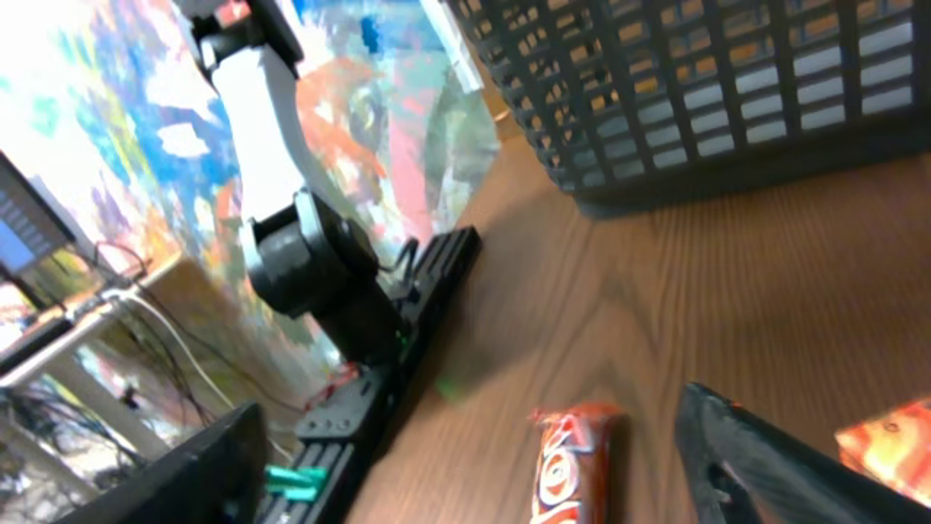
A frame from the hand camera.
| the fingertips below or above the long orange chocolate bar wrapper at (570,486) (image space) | above |
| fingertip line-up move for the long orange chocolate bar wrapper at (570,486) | 6 cm to the right, 14 cm down |
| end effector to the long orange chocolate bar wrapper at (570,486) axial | 10 cm |
